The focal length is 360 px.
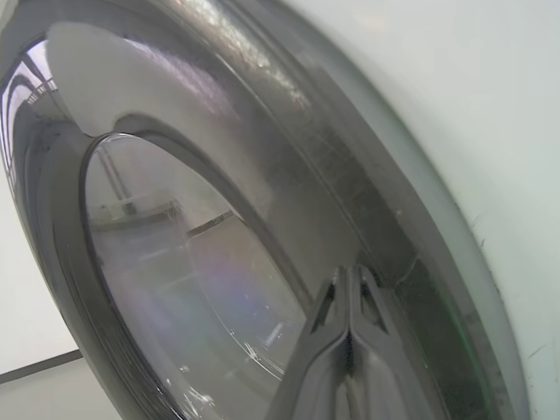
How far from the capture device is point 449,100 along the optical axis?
0.098m

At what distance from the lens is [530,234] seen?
0.307 feet

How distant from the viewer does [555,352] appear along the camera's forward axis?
0.099 meters

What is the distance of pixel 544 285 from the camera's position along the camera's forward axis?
3.75 inches

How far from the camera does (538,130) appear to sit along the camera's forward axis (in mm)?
85

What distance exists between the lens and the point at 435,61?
0.097 m

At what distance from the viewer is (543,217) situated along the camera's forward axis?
3.55 inches

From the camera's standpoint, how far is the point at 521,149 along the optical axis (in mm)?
89

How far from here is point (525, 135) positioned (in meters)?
0.087
